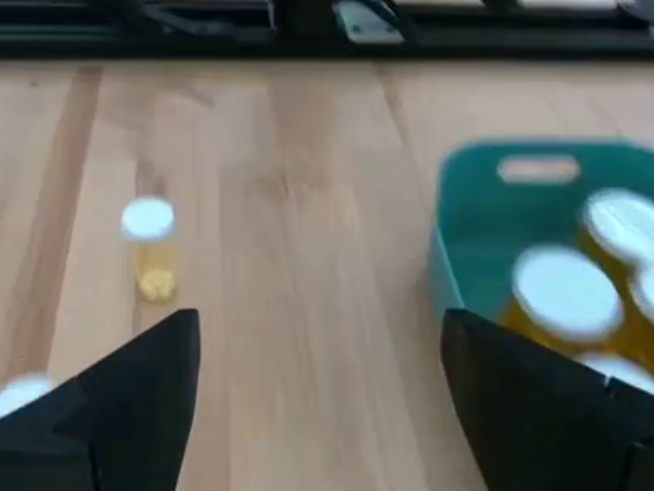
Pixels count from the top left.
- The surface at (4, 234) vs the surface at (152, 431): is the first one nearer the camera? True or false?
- false
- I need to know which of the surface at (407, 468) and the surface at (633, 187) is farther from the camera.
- the surface at (633, 187)
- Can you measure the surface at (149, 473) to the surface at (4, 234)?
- 12 inches
